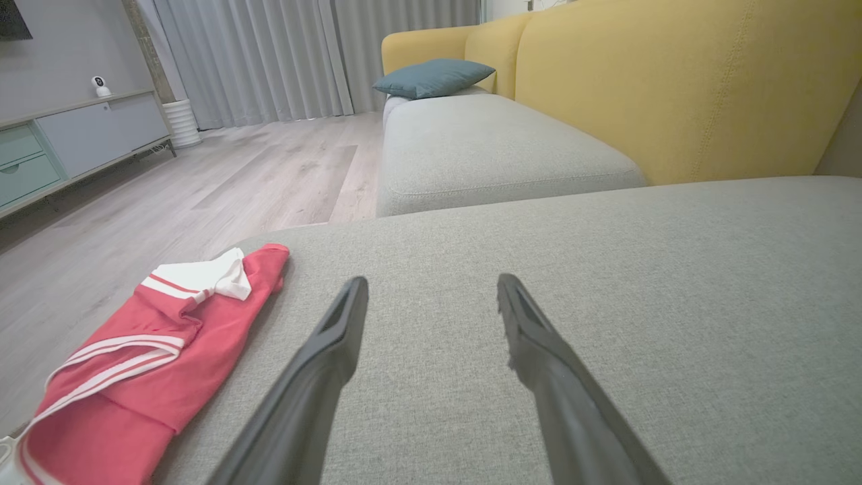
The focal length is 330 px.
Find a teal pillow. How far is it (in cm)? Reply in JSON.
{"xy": [431, 77], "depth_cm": 159.7}
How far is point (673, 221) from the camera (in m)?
0.37
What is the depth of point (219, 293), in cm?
28.4
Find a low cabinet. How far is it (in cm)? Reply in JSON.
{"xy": [75, 142], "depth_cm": 171.7}
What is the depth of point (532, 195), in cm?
64.8
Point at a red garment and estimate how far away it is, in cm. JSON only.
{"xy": [149, 358], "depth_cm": 22.5}
